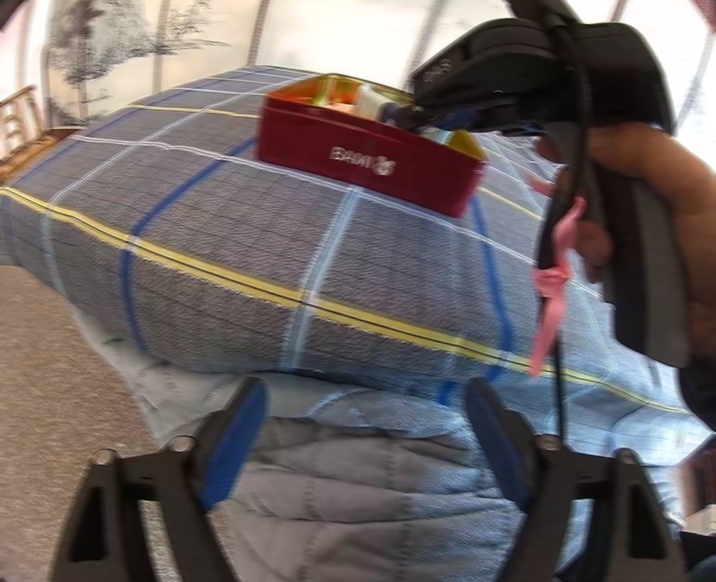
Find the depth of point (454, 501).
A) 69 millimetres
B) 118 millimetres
B
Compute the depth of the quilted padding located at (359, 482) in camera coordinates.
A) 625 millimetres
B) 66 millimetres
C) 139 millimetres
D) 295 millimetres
C
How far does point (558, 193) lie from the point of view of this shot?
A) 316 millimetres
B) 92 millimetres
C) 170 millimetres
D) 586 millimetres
B
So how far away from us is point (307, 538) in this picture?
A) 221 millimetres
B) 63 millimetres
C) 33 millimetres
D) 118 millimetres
D
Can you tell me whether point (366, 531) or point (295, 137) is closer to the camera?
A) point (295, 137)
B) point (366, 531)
B
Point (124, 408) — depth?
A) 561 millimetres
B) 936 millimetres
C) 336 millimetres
A
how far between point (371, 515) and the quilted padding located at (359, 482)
24 millimetres
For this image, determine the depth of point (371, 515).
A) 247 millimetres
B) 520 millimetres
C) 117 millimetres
C
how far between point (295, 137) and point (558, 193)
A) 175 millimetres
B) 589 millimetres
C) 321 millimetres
A
